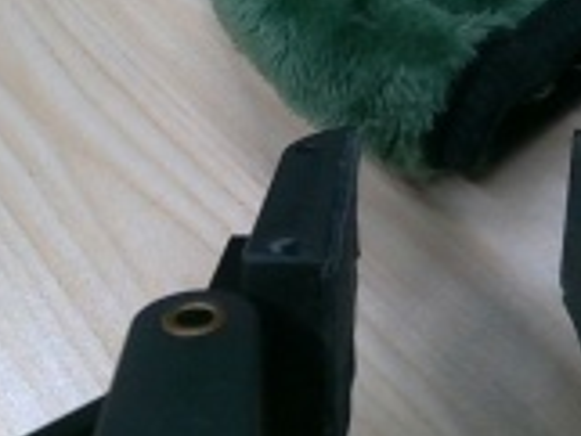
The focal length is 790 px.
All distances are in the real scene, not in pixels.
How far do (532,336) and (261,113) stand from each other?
66 mm

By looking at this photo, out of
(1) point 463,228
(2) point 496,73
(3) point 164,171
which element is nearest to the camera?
(2) point 496,73

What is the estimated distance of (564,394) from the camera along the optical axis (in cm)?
11.6

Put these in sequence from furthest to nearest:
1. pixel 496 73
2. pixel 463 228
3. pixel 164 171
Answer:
pixel 164 171 → pixel 463 228 → pixel 496 73

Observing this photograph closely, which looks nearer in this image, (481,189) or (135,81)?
(481,189)

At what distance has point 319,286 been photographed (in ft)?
0.23

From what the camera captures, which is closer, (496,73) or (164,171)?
(496,73)

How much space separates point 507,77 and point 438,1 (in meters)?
0.03

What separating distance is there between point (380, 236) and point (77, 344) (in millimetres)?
54

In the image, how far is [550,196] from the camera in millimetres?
130

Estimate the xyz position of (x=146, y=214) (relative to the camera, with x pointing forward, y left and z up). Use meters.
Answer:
(0.149, 0.026, 0.001)

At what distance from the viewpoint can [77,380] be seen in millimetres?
137

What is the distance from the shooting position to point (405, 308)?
128 mm

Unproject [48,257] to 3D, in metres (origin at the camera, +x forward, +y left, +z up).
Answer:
(0.150, 0.043, -0.007)

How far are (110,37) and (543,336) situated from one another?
0.11 metres

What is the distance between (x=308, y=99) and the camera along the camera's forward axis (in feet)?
0.41

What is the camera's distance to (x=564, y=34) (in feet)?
0.36

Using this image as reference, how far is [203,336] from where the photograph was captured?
2.66 inches

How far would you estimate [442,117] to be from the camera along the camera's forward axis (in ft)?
0.36

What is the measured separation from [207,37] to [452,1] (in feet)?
0.19

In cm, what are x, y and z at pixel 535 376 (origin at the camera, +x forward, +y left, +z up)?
(11.8, -3.7, -2.4)

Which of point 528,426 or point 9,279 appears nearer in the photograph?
point 528,426
